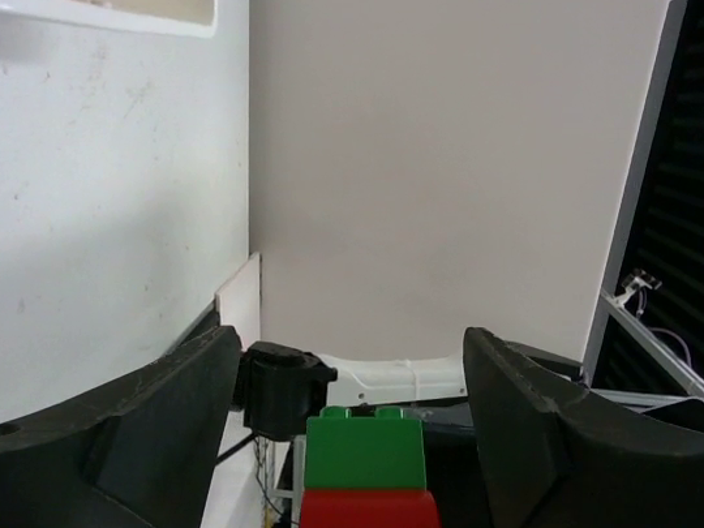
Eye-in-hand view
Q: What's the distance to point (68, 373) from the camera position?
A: 336 millimeters
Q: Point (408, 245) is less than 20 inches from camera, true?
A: no
